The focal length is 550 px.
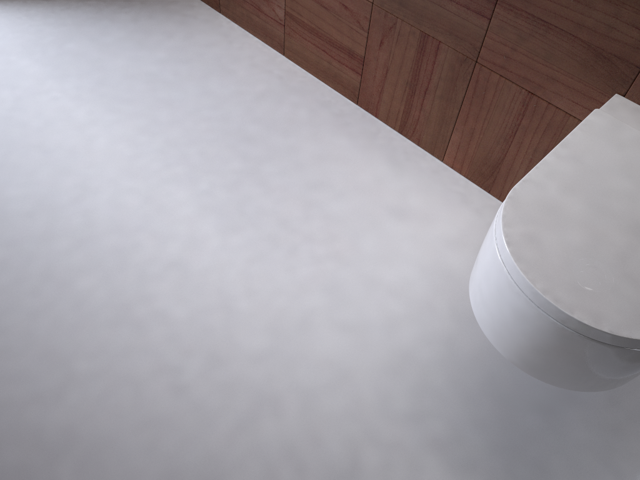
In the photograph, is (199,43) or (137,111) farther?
(199,43)

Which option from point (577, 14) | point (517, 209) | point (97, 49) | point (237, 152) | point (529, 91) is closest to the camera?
point (517, 209)

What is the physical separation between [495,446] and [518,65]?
78 centimetres

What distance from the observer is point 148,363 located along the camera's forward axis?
3.61 feet

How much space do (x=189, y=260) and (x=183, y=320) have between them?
0.15m

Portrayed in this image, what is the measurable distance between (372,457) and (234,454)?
25 centimetres

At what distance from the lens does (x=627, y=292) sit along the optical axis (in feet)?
2.46

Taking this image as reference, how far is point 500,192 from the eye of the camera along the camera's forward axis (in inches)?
56.0

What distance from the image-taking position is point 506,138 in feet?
4.32

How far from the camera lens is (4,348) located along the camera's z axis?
1.10 metres

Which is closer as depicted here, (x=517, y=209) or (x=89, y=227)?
(x=517, y=209)

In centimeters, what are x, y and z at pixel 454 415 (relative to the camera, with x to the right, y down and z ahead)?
(26, 34, 108)

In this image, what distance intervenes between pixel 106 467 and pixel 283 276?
1.68 ft

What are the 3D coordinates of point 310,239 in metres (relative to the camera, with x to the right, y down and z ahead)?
(-0.02, 0.00, 1.32)

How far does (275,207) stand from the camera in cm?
137

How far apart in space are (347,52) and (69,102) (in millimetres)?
791

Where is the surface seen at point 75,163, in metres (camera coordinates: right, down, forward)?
(-0.62, -0.20, 1.42)

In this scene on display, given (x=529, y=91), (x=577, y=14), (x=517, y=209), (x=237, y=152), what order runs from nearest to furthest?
(x=517, y=209)
(x=577, y=14)
(x=529, y=91)
(x=237, y=152)

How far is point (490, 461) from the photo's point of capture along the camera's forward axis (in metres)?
1.03

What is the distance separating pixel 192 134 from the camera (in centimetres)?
151

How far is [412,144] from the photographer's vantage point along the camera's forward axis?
5.09 ft

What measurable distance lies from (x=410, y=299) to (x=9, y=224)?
3.08ft

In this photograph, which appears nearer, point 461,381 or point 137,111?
point 461,381
